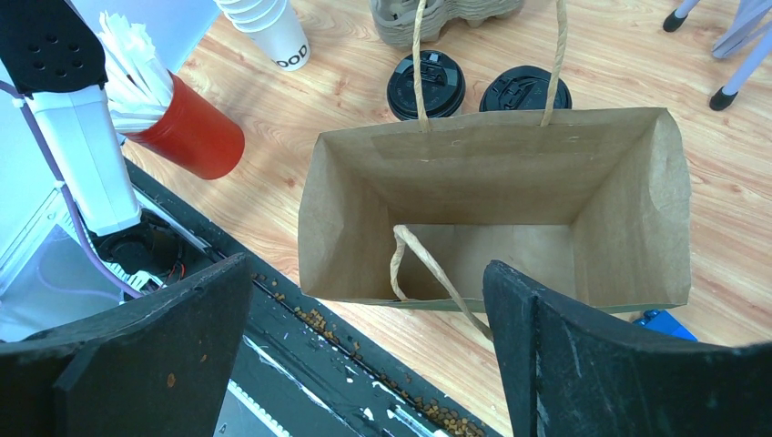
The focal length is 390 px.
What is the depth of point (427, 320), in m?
0.48
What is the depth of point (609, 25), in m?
0.52
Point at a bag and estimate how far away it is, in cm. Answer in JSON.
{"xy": [548, 191], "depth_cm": 35.4}
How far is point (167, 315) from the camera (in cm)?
9.1
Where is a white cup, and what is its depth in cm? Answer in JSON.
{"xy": [274, 31], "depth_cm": 55.0}
